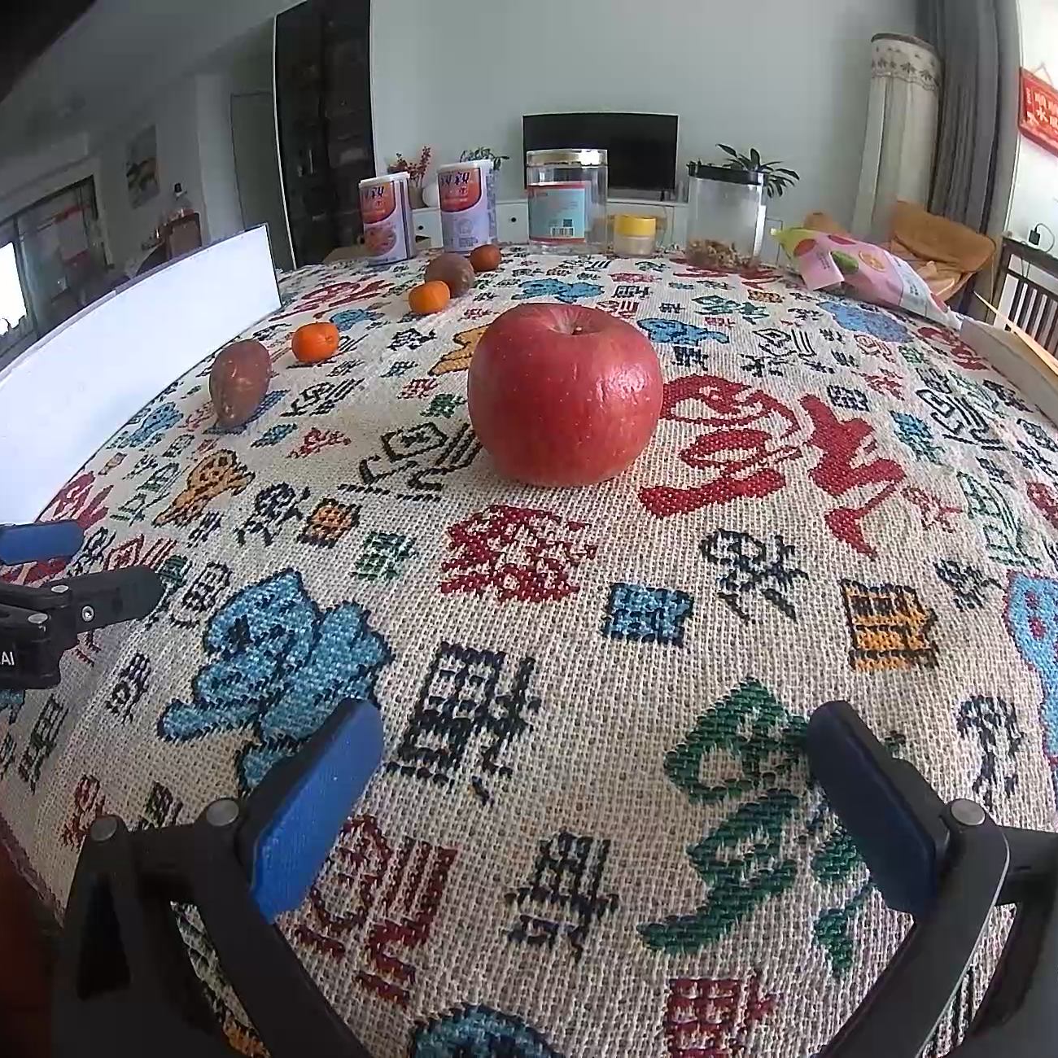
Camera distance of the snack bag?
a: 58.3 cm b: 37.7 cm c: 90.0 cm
b
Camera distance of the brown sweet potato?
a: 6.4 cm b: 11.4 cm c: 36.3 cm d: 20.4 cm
d
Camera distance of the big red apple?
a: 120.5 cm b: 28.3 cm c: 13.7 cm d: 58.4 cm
c
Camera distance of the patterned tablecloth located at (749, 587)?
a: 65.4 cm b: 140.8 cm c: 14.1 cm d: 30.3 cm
c
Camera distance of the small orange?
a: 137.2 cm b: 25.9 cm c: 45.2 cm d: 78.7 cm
b
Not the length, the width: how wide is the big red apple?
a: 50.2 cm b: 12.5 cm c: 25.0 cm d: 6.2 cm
d
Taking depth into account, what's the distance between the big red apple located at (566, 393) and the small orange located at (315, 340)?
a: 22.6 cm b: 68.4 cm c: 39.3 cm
a
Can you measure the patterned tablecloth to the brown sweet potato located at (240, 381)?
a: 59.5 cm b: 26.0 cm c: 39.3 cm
b
